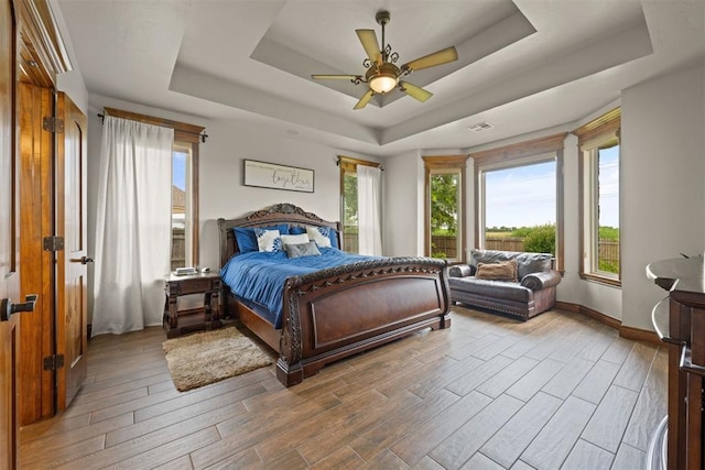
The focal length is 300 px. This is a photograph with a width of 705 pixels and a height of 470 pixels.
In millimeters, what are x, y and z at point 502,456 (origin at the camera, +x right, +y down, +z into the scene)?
(800, 1178, 1573)

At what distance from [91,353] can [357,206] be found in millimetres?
4328

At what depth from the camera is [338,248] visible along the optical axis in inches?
209

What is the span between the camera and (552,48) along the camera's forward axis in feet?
9.84

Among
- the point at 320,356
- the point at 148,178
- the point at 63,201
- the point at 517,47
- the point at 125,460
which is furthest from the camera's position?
the point at 148,178

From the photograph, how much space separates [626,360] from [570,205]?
243cm

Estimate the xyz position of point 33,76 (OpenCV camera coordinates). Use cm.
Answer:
(-187, -93, 174)

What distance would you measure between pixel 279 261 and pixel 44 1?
2.72 meters

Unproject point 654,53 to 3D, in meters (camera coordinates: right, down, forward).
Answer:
(2.64, -1.59, 2.58)

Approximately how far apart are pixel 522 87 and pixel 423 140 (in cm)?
180

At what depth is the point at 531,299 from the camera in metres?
3.87

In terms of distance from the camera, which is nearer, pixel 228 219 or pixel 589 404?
pixel 589 404

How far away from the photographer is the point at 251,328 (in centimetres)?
321

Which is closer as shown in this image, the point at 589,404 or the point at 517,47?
the point at 589,404

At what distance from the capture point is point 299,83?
365 centimetres

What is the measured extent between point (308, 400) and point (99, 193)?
332 cm

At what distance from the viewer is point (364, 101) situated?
3199 mm

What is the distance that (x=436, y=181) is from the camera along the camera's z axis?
232 inches

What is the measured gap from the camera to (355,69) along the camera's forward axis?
149 inches

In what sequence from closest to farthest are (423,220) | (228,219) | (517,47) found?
(517,47) < (228,219) < (423,220)

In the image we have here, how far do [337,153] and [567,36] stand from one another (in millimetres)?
3591

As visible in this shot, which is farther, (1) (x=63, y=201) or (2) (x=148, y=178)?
(2) (x=148, y=178)

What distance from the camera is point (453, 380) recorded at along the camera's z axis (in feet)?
7.70
